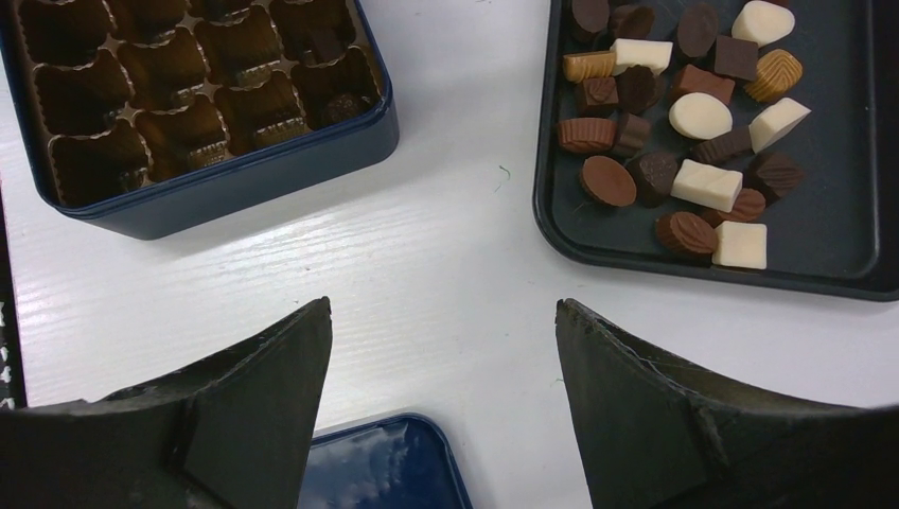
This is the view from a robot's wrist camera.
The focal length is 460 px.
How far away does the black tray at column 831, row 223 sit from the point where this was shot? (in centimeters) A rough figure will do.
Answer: 29 cm.
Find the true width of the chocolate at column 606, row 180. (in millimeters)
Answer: 36 mm.
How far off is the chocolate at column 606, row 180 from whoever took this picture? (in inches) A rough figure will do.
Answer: 11 in.
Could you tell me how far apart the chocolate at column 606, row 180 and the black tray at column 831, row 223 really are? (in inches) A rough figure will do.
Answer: 6 in.
